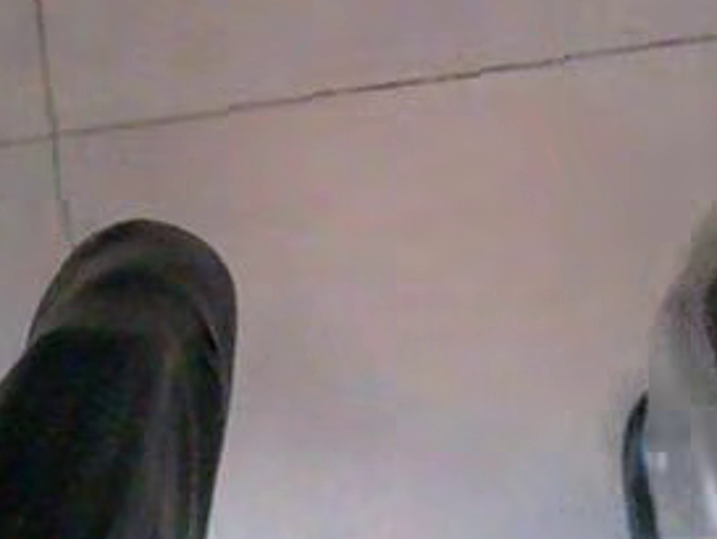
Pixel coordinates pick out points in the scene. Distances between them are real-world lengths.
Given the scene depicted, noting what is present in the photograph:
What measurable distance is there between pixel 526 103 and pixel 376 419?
18.5cm

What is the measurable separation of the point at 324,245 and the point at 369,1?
132 mm

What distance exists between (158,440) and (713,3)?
0.523 metres

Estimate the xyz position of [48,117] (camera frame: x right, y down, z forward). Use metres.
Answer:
(-0.172, -0.085, 0.596)

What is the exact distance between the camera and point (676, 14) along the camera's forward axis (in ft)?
1.766

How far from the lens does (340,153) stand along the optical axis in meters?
0.570

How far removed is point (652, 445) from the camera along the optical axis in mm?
539

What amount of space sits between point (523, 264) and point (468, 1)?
0.464 feet

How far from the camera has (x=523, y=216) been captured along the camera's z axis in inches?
21.94

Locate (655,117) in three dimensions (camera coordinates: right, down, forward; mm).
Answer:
(154, -79, 543)

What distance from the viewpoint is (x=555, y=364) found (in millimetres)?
558

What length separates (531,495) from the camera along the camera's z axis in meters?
0.563

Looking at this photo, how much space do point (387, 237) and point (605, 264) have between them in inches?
4.55

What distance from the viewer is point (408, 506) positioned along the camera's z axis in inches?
22.60

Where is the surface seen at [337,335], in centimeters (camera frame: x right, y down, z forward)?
(-1.1, 3.5, 57.5)

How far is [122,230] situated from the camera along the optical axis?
10.2cm

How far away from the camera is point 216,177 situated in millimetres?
581
